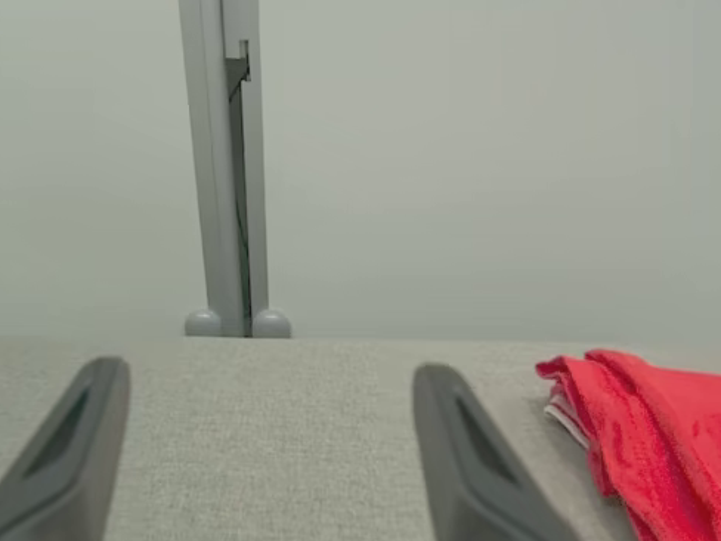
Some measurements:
[request] How far is the spot at (268, 200) from the plain pale wall located at (667, 43)?
[reply] 35.3 cm
[request] What's the camera depth reading for the plain pale wall located at (667, 43)?
[reply] 62.0 cm
[request] checking depth order, the spot at (268, 200) or the spot at (235, 399) nearer the camera?
[reply] the spot at (235, 399)
[request] Roughly how far is the grey metal post located at (212, 73) from the spot at (254, 90) in the actual scene?
[reply] 4.0 cm
